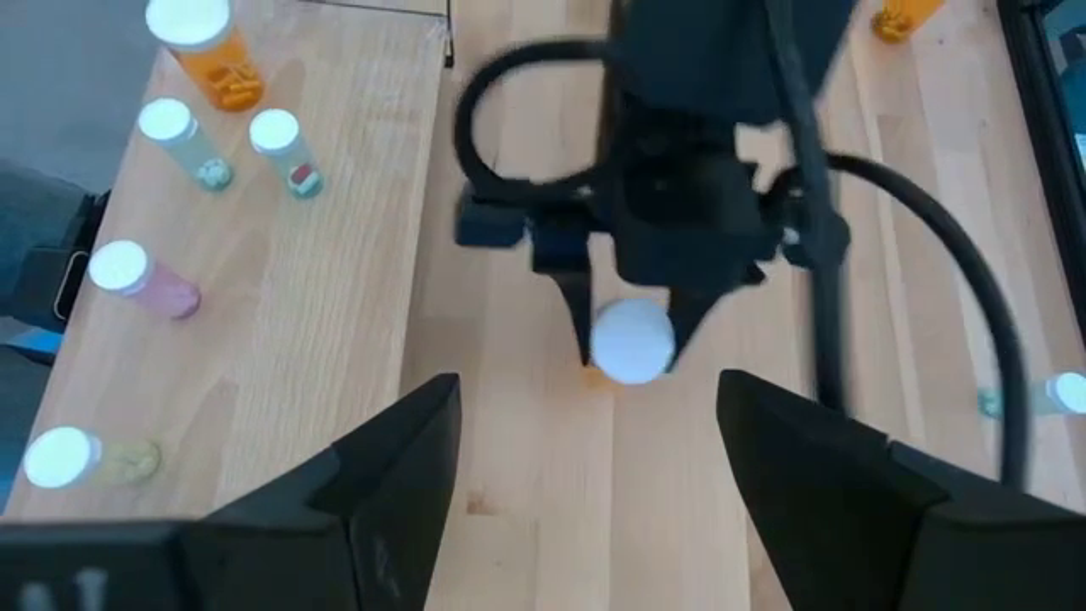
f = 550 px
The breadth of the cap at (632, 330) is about 4 cm.
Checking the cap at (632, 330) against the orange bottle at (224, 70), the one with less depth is the cap.
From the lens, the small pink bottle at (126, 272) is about 27 cm away.
